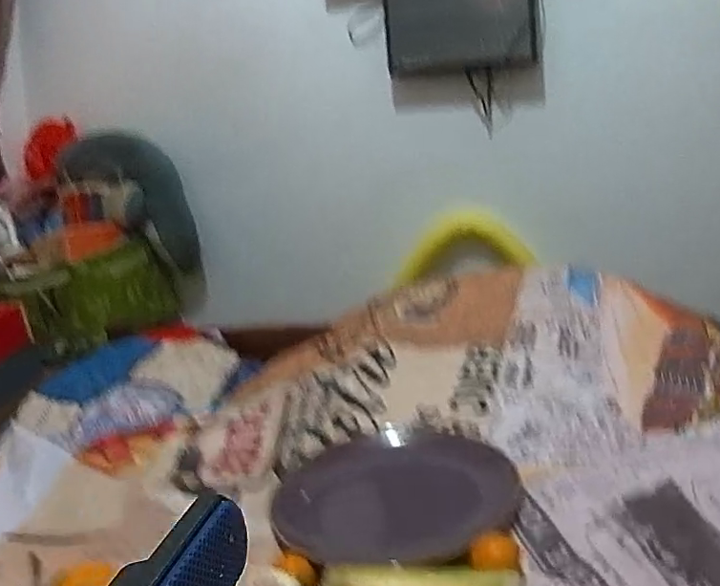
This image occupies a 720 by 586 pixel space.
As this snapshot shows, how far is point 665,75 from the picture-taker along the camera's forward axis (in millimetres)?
1337

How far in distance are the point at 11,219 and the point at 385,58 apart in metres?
1.353

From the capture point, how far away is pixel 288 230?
71.84 inches

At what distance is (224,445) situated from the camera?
549 millimetres

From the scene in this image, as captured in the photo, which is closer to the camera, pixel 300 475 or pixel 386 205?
pixel 300 475

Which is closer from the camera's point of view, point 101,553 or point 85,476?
point 101,553

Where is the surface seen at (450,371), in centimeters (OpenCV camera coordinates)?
(10.1, 8.8, 65.6)

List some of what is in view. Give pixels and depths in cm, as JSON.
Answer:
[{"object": "dark purple plate", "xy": [398, 502], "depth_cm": 44.1}]

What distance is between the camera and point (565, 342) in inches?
27.08

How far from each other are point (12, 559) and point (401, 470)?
1.243 ft

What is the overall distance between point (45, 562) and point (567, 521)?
0.446 meters

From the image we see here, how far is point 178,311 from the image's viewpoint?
205.0 cm

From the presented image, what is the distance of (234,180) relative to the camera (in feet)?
5.994

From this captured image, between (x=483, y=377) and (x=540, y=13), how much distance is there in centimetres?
117.7

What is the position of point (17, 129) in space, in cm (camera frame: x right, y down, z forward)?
(-141.4, -66.3, 203.8)

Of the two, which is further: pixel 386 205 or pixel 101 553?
pixel 386 205

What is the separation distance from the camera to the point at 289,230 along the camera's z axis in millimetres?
1824

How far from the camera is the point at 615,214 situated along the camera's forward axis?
150.3cm
